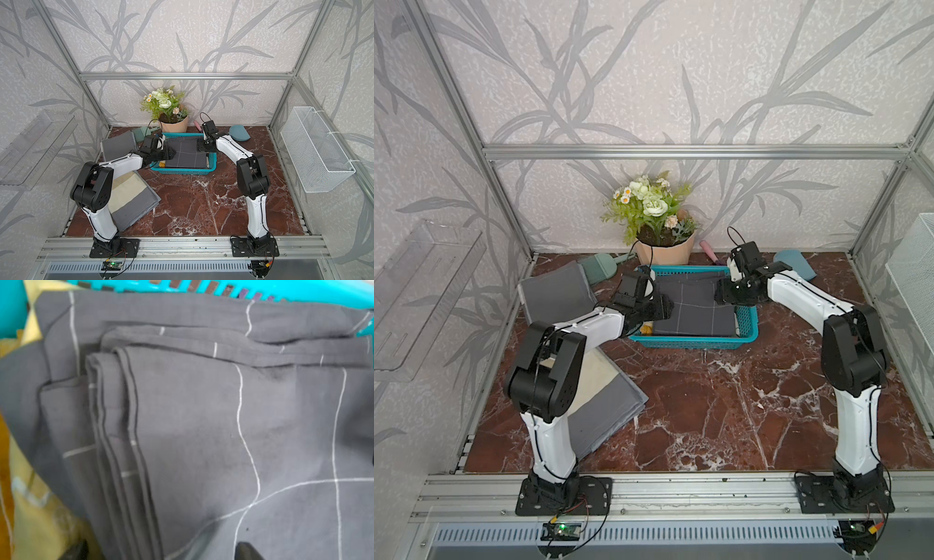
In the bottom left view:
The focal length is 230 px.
As shown by the wrist cam, the gripper reaches the pillowcase at pixel <225, 439> in aim by moving up.
To line the gripper up with the pillowcase at pixel <225, 439>, it needs to move 2.9 cm right.
The fingertips would draw even with the pillowcase at pixel <225, 439> after a forward move of 2.9 cm.
